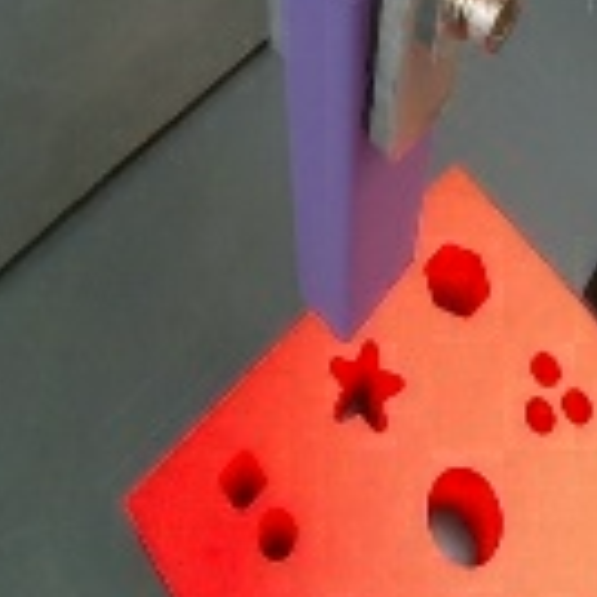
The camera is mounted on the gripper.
the spot at (64, 207) distance to camera (m) ... 0.43
the spot at (532, 309) depth estimate (m) ... 0.37
further back: the spot at (113, 113) or the spot at (336, 367) ... spot at (113, 113)
farther from viewpoint the spot at (256, 55) vs the spot at (385, 64) ... spot at (256, 55)
the spot at (193, 171) z distance from camera (m) ... 0.46
range the spot at (64, 207) to the spot at (256, 55) (m) ... 0.16
